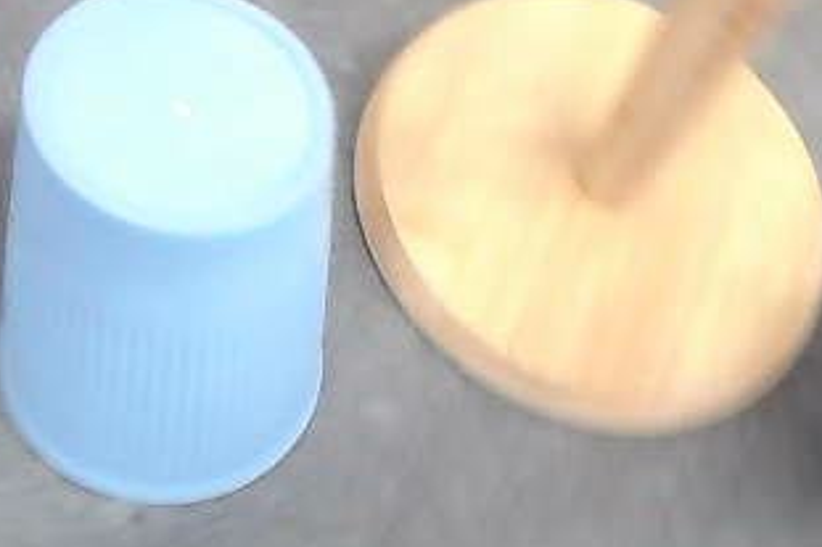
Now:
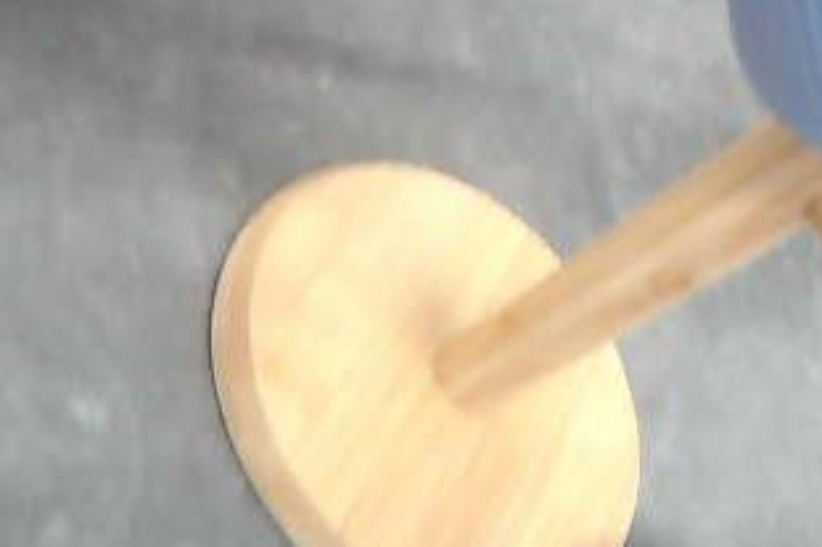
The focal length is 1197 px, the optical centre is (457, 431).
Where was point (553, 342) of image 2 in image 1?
[663, 115]
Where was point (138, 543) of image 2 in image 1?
[329, 407]
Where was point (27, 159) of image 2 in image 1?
hidden
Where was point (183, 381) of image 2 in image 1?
[339, 259]
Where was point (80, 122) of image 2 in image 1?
hidden
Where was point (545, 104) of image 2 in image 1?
out of view
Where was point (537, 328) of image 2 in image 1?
[645, 107]
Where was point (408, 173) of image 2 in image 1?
out of view
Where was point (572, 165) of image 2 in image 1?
out of view
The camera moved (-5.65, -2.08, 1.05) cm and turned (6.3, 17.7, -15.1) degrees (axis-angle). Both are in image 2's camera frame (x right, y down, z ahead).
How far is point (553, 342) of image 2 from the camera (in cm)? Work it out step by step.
Same point in image 1: (663, 115)
Lens distortion: small
With the camera's turn undone = (663, 115) rotated by (-6.3, -17.7, 15.1) degrees = (350, 269)
Disparity in x = 350 − 553 = -203 px
Pixels from centre = 350 − 457 = -107 px
Depth = (focal length × move right − pixels from centre × move ahead) / disparity = (1197 × (-5.65) − (-107) × 1.05) / (-203) = (-6763.05 − (-112.35)) / (-203) = -6650.7 / (-203) = 32.8 cm
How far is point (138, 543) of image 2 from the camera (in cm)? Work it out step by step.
Same point in image 1: (329, 407)
Lens distortion: small
With the camera's turn undone = (329, 407) rotated by (-6.3, -17.7, 15.1) degrees = (-74, 455)
Disparity in x = -74 − 138 = -212 px
Pixels from centre = -74 − 457 = -531 px
Depth = (focal length × move right − pixels from centre × move ahead) / disparity = (1197 × (-5.65) − (-531) × 1.05) / (-212) = (-6763.05 − (-557.55)) / (-212) = -6205.5 / (-212) = 29.3 cm
